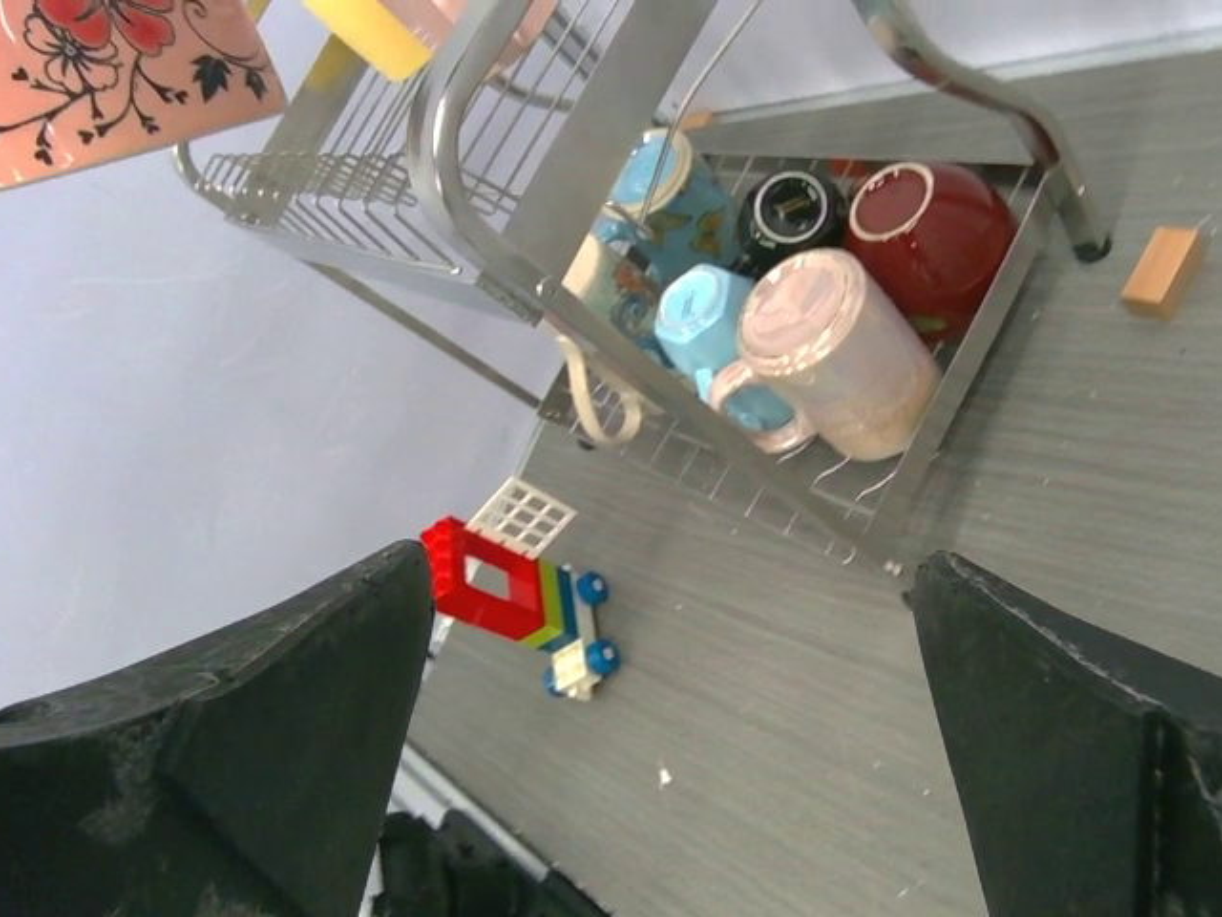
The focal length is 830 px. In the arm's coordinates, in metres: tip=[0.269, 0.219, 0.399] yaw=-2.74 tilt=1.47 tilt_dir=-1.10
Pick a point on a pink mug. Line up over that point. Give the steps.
Pink mug: at (41, 86)
Going straight down, the gripper lands at: (1135, 839)
Error right in the picture ≈ -0.090 m
Error up in the picture ≈ 0.098 m
Picture right, in the arm's axes = (cos(yaw), sin(yaw)) = (cos(-2.74), sin(-2.74)) = (-0.920, -0.391)
Picture up, in the arm's axes = (-sin(yaw), cos(yaw)) = (0.391, -0.920)
Move = error right × picture right + error up × picture up = -0.090 × (-0.920, -0.391) + 0.098 × (0.391, -0.920) = (0.121, -0.055) m
Target = tip + move = (0.269, 0.219) + (0.121, -0.055) = (0.390, 0.164) m
Length of the move = √(0.121² + (-0.055)²) = 0.133 m
Lined up before moving (within 0.02 m)? 0.133 ≥ 0.02, so no
